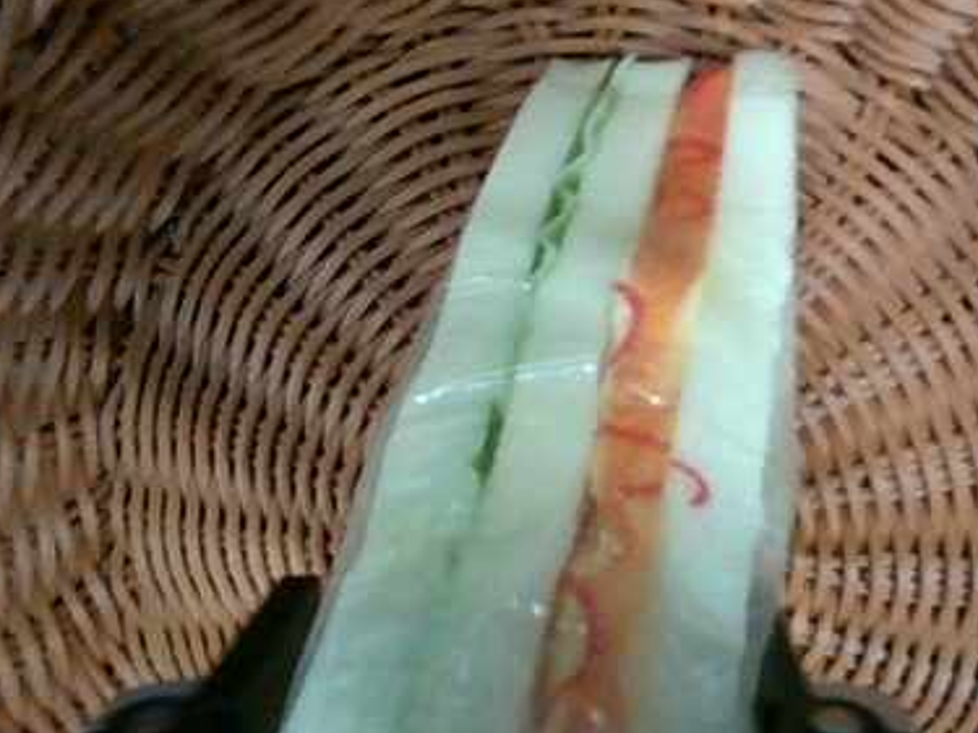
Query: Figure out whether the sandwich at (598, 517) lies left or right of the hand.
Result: right
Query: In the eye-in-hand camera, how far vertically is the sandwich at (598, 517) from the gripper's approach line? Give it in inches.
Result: 1.2 up
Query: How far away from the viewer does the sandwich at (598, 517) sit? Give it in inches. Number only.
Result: 4.9
